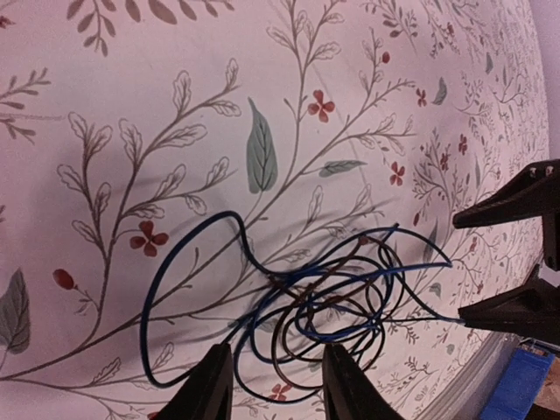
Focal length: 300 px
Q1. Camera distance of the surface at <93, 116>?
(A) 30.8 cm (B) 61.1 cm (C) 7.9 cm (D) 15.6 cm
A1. C

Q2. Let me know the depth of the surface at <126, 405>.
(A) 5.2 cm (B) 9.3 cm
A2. B

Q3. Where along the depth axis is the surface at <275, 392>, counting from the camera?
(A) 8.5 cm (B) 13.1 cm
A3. B

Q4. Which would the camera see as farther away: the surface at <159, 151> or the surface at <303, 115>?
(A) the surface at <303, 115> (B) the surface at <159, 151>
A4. A

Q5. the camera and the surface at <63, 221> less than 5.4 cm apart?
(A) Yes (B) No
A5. B

